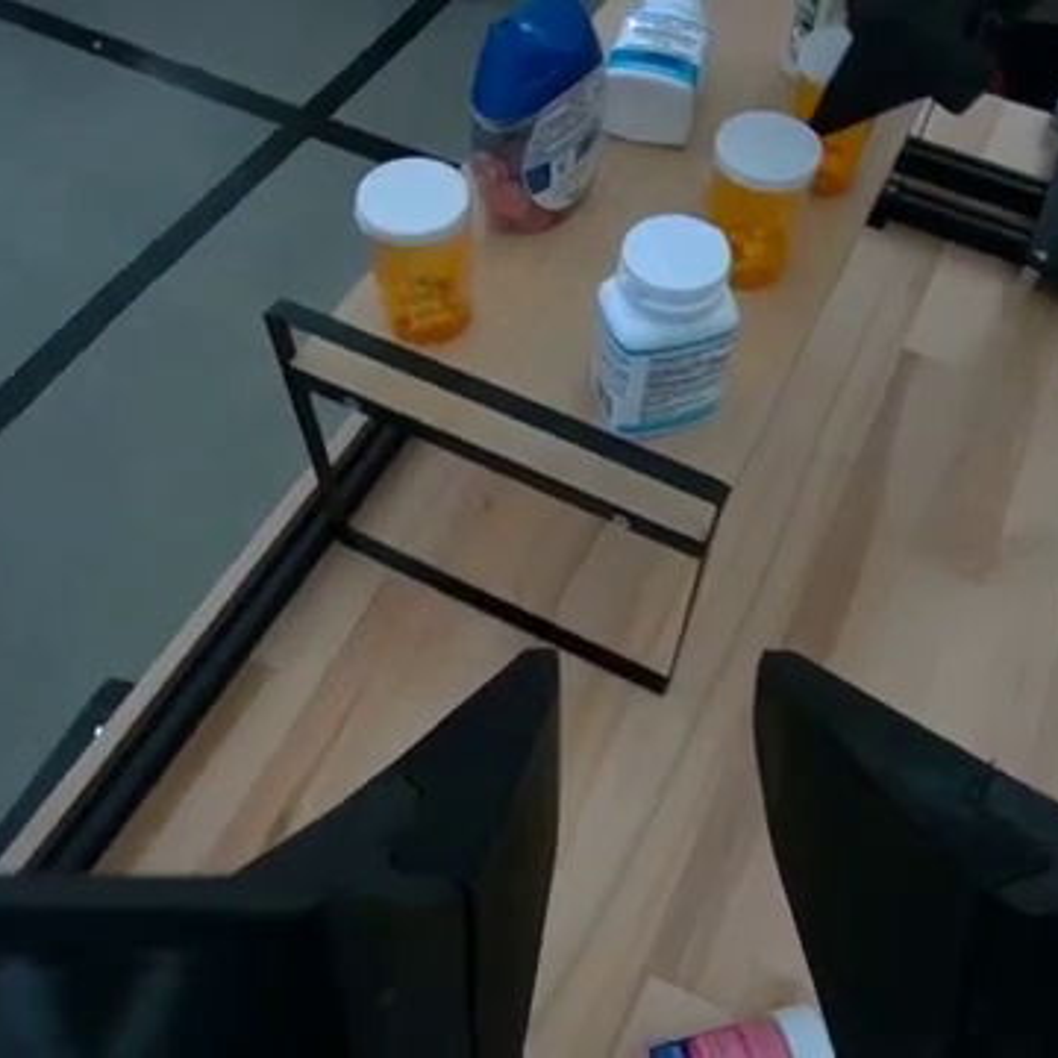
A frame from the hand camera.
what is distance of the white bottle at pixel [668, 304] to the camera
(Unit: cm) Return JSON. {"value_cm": 33.6}
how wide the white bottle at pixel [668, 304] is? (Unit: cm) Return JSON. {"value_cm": 4.9}
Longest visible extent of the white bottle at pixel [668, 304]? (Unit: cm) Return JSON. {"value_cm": 8.6}
